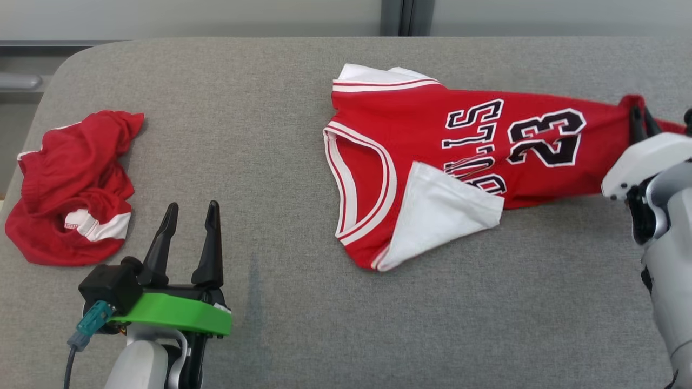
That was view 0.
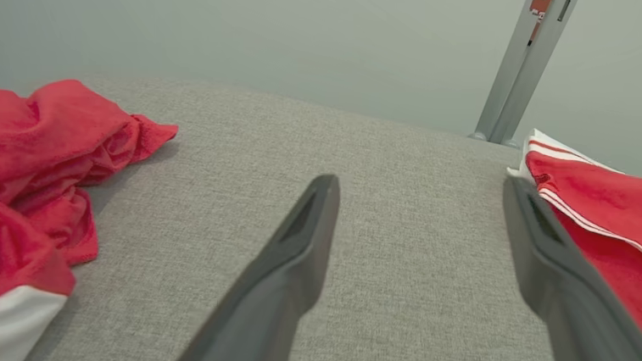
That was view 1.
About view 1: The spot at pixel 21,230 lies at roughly 8 inches from the camera.
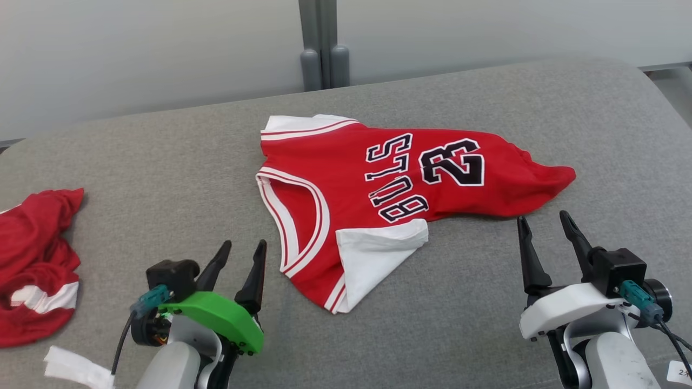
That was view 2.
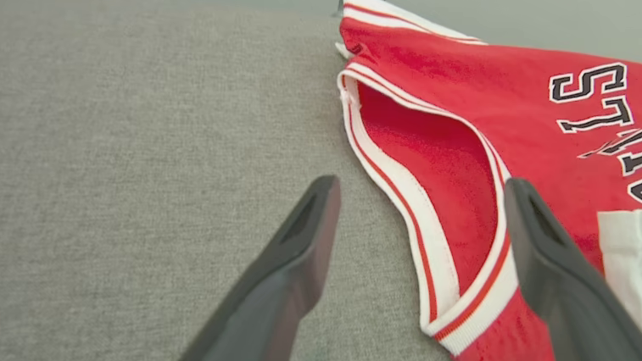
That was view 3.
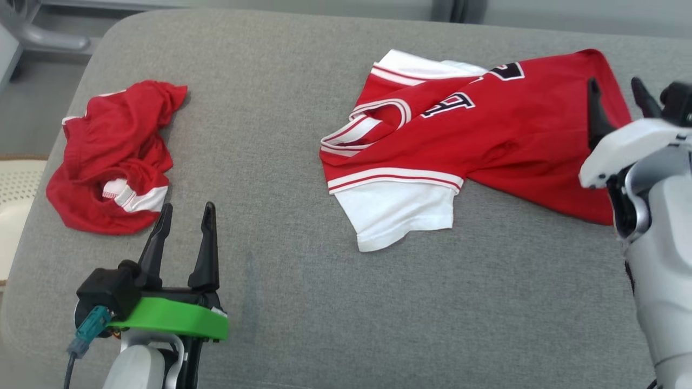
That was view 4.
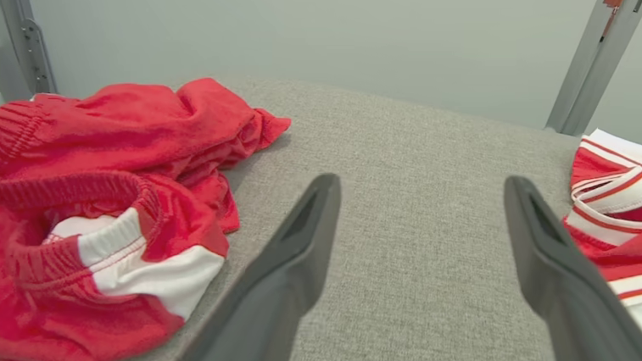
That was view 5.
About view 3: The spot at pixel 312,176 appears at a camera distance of 9 inches.
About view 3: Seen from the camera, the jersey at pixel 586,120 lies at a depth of 10 inches.
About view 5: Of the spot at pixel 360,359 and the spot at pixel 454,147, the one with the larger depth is the spot at pixel 454,147.
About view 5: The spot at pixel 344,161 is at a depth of 13 inches.
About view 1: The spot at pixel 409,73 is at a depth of 27 inches.
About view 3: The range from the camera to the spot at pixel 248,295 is 3 inches.
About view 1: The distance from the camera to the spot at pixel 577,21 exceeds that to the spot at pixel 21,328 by 16 inches.
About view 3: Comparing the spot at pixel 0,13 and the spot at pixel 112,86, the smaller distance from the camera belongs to the spot at pixel 112,86.
